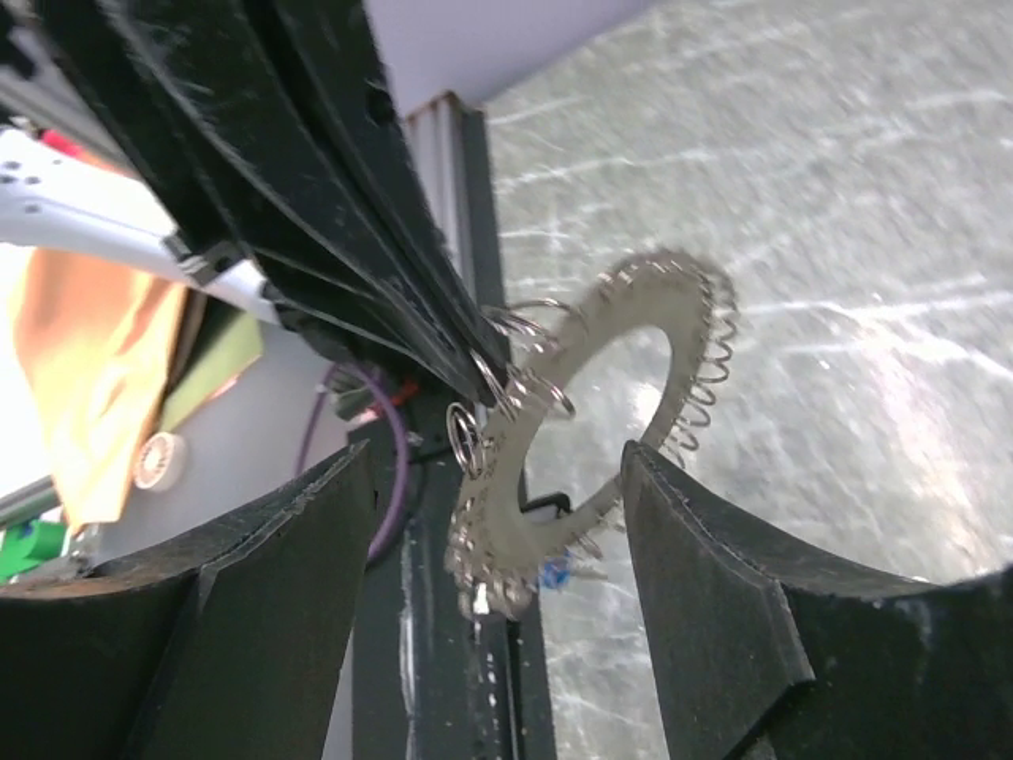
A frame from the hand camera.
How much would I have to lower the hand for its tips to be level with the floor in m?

0.250 m

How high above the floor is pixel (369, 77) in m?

0.300 m

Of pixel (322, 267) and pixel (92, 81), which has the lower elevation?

pixel (322, 267)

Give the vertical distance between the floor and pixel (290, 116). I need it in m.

0.309 m

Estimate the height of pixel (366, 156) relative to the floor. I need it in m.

0.291 m

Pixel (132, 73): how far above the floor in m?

0.333 m

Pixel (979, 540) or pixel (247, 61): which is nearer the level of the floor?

pixel (979, 540)

